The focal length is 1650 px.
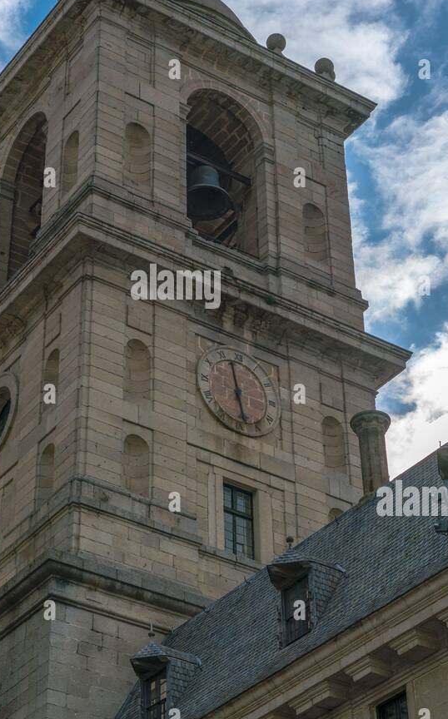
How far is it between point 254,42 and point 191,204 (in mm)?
6703

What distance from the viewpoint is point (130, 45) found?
53.4m

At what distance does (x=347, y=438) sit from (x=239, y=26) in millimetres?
17760

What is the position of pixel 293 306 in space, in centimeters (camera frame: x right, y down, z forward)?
(211, -161, 5019)

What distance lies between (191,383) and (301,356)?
4820 mm

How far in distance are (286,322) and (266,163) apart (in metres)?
7.24

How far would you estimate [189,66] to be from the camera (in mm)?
54955

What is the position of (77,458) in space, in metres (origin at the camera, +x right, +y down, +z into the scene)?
(-3.84, 2.60, 43.09)

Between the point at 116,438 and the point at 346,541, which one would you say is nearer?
the point at 346,541

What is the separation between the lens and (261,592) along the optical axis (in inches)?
1494

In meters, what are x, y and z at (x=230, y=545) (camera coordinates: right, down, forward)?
(0.17, 5.11, 45.48)

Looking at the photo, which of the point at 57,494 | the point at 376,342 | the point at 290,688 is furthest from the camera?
the point at 376,342

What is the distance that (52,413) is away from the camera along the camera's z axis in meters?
45.6

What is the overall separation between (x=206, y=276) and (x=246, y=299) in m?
1.40

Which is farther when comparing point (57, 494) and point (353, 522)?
point (57, 494)

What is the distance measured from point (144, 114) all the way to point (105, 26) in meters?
3.30

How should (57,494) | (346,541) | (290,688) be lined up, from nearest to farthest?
1. (290,688)
2. (346,541)
3. (57,494)

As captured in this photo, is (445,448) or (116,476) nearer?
(445,448)

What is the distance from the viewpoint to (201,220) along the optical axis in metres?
55.9

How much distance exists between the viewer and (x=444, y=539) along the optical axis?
30330 millimetres

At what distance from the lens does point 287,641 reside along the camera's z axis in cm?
3283

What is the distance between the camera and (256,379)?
48853 millimetres

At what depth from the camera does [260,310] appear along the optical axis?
163 ft
